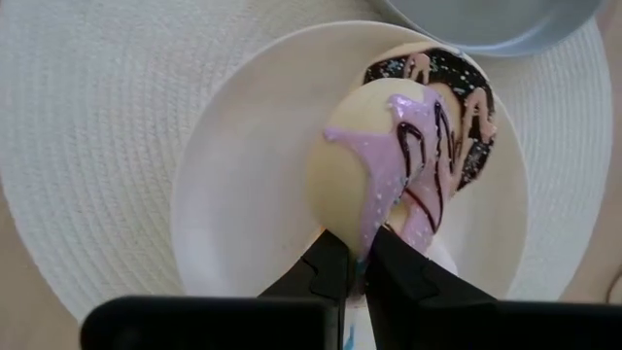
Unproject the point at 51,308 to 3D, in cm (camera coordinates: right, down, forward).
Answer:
(-12.8, 6.4, 15.2)

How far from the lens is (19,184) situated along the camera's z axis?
0.476 feet

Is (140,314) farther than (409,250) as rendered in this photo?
No

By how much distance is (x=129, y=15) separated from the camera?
6.05 inches

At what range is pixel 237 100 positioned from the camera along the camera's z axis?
15.3 centimetres

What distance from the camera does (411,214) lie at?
11.7 cm

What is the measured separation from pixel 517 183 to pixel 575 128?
0.282 feet

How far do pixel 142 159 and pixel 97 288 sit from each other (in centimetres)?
6.7

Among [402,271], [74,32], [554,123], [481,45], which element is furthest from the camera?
[554,123]

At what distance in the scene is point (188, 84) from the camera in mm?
162

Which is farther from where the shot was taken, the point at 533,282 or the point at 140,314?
the point at 533,282

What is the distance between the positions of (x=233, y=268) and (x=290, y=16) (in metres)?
0.139

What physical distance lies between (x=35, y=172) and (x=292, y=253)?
5.06 inches

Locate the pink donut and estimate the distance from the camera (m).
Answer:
[390, 166], 0.089 m

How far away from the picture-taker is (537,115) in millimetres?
216

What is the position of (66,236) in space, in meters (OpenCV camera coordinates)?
(-0.119, 0.028, 0.150)

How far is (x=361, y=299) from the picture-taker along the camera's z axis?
0.267ft

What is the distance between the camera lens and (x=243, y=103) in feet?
0.506
